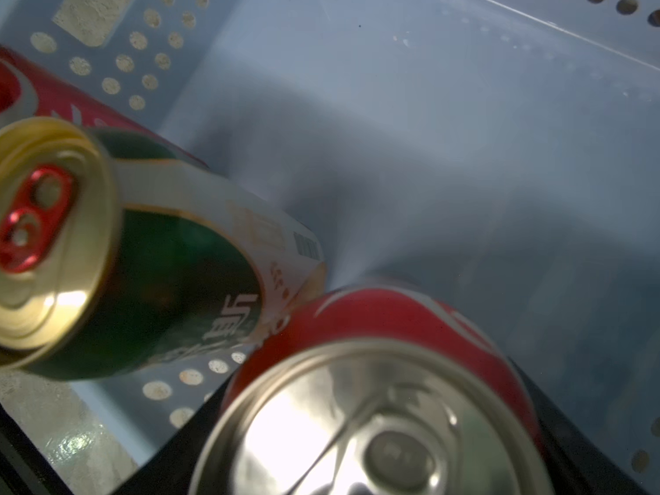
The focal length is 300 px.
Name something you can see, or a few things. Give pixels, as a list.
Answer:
- green-and-cream can (126, 271)

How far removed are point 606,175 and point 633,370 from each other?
0.089 meters

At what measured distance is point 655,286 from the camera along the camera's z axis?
0.382 ft

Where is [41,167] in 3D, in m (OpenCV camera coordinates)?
(-0.067, -0.018, 0.080)

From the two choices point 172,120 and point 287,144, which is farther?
point 172,120

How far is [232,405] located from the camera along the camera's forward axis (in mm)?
65

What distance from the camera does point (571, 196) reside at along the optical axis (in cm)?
13.7

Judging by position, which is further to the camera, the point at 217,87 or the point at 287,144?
the point at 217,87

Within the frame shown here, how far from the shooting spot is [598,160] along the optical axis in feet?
0.445

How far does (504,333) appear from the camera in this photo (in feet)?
0.447

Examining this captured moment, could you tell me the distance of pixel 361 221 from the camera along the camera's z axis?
6.67 inches

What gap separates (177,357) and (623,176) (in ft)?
0.685

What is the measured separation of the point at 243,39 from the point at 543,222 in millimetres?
230

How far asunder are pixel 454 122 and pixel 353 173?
0.064 m

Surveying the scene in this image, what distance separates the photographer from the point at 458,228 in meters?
0.152

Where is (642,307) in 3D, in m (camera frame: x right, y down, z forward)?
(0.144, 0.026, 0.117)

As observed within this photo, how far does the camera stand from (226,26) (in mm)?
223

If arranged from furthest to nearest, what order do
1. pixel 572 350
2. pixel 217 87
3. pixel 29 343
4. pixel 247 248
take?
1. pixel 217 87
2. pixel 572 350
3. pixel 247 248
4. pixel 29 343
